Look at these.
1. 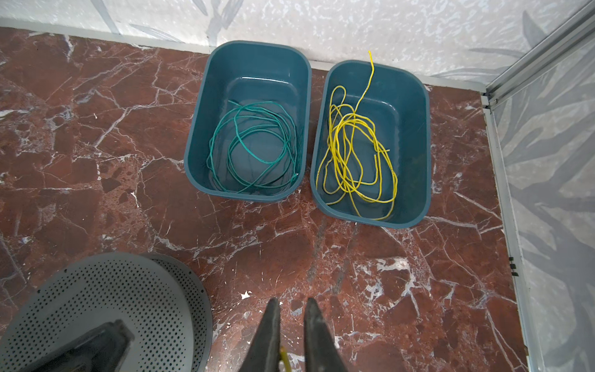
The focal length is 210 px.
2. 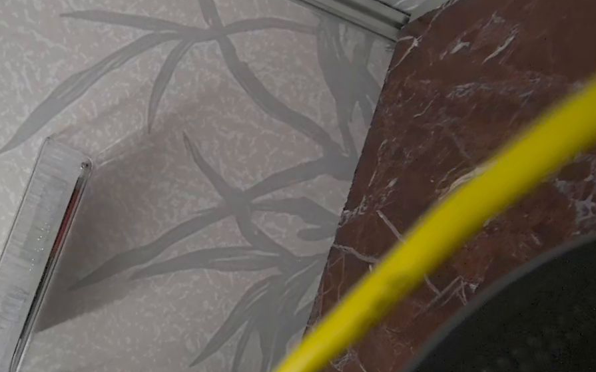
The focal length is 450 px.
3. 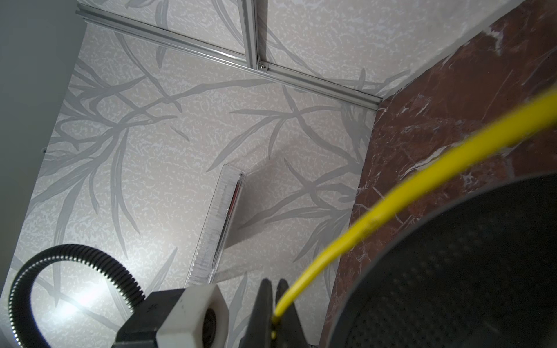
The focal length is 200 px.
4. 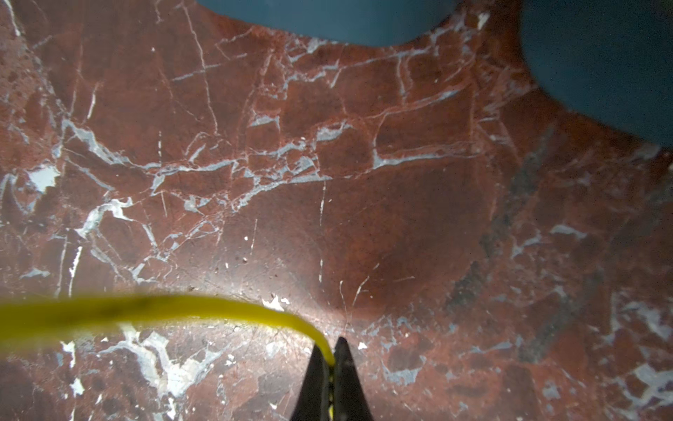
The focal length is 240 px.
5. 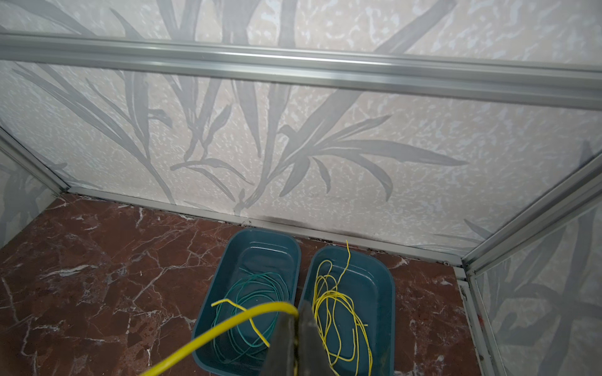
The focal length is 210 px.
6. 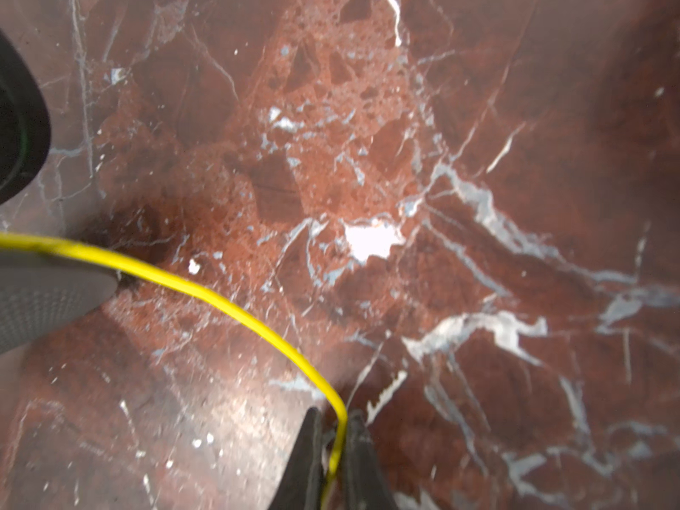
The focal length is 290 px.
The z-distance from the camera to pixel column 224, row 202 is 5.0 in.
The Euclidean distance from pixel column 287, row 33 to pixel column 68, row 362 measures 7.1 in.
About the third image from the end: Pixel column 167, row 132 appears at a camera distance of 5.2 in.
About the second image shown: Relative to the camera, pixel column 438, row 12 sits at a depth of 22.6 in.
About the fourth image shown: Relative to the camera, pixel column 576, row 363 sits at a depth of 4.5 in.
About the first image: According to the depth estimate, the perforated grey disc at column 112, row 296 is 9.1 in from the camera.
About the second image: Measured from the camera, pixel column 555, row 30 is 16.3 in away.
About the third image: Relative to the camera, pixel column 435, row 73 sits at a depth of 14.4 in.
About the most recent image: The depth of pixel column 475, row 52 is 4.4 in.
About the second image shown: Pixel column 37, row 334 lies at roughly 20.8 in from the camera.
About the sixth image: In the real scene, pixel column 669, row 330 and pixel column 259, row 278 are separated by 5.1 in, point to point.
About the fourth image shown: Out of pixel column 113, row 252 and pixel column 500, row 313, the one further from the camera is pixel column 113, row 252.
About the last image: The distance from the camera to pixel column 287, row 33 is 5.3 in.
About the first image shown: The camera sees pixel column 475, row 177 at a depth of 14.5 in.
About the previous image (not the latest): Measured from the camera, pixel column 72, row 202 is 24.8 in away.
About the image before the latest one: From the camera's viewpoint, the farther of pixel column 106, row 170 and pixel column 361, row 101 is pixel column 106, row 170.
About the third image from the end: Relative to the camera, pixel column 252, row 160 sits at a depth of 5.0 in.
